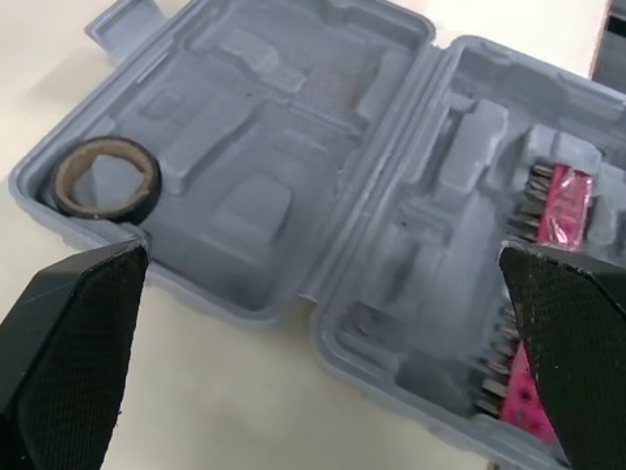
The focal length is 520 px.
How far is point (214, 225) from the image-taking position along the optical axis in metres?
0.203

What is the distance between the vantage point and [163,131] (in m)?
0.221

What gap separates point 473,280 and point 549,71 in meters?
0.130

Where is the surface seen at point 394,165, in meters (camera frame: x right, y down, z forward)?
(0.034, -0.030, 0.221)

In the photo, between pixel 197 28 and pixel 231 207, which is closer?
pixel 231 207

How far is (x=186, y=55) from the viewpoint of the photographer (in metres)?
0.246

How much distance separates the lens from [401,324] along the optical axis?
0.195 m

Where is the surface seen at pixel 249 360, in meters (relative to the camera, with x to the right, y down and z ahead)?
(-0.023, 0.044, 0.182)

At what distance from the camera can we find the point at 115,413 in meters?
0.081

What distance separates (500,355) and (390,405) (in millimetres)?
52

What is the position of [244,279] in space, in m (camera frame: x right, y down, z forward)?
(-0.026, 0.016, 0.191)

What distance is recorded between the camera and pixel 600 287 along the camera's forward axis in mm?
75

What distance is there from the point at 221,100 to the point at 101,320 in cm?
17.3

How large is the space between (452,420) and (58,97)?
21.6cm

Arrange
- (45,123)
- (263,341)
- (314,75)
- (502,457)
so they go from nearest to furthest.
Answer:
(502,457)
(263,341)
(45,123)
(314,75)

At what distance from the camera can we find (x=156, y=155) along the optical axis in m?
0.213

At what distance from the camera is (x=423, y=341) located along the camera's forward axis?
7.63 inches

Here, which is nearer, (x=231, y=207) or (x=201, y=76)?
(x=231, y=207)

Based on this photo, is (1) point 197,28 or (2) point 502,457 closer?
(2) point 502,457

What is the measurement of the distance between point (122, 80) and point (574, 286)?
20.7cm

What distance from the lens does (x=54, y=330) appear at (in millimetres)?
62

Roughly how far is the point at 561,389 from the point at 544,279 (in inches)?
0.70

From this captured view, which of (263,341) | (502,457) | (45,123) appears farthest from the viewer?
(45,123)
